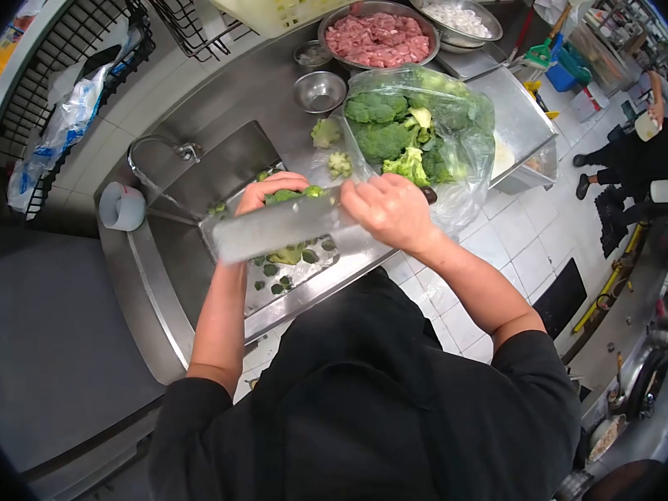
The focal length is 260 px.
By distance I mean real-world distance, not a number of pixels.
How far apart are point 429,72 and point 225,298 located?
0.629m

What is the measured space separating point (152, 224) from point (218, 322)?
2.019ft

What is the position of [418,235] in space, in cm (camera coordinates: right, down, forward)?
(11.1, -2.0, 32.5)

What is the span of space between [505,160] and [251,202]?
0.686 meters

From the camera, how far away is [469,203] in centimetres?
47.2

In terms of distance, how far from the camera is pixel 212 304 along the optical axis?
14.25 inches

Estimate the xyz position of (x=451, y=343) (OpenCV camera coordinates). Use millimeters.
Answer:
(718, 576, 1381)

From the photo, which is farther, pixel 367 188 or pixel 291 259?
pixel 291 259

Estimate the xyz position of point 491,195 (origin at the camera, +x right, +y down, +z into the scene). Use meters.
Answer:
(1.012, -0.344, 1.393)

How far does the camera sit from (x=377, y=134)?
0.524m

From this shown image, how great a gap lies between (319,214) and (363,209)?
0.175 feet

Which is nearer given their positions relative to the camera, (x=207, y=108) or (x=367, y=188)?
(x=367, y=188)

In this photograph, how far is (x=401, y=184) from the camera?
1.048ft

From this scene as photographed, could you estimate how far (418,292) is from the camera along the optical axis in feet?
4.783

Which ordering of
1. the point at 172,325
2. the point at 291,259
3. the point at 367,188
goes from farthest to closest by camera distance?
the point at 172,325 > the point at 291,259 > the point at 367,188

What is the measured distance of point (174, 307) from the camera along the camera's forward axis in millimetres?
682

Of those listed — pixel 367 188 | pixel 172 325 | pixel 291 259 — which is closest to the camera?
pixel 367 188

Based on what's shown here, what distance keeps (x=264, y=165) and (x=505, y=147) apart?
3.012 feet

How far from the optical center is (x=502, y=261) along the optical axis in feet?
4.425

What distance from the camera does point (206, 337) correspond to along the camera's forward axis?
1.175ft

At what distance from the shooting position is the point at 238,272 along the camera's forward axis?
371 mm

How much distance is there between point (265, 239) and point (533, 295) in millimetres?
1794
